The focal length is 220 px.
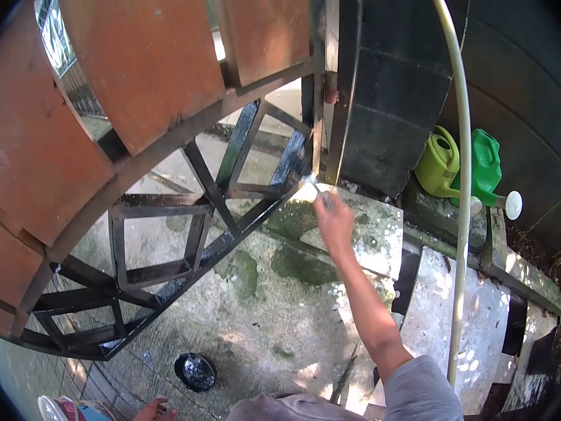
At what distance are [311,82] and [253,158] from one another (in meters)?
0.42

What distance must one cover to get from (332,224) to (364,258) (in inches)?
9.03

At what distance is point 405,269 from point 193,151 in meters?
1.06

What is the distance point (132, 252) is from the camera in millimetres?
748

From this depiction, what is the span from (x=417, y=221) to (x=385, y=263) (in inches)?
11.80

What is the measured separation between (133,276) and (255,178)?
19.70 inches

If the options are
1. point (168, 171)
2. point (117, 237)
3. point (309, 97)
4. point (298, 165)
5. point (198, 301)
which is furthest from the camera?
point (168, 171)

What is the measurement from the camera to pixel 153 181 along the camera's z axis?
0.84 meters

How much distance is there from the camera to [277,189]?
530 millimetres

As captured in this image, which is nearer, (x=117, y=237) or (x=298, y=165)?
(x=117, y=237)

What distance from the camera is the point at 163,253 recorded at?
704 mm

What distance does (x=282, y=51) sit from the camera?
253 millimetres

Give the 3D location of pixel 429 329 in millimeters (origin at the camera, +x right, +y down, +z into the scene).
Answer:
(510, 409, 521)

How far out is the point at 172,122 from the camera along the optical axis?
21.4 cm

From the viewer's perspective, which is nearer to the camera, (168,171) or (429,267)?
(429,267)

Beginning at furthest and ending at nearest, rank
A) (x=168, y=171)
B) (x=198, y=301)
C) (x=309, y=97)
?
(x=168, y=171), (x=198, y=301), (x=309, y=97)

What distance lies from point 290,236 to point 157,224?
525 mm

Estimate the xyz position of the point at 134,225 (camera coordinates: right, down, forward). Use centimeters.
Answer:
(-64.4, 6.4, 79.4)

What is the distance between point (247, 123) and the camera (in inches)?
12.71

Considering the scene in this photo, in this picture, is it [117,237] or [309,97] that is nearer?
[117,237]

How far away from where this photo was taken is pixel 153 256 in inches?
28.01

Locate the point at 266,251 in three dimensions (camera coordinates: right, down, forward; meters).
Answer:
(-0.041, 0.120, 0.622)

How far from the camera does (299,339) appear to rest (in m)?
0.53
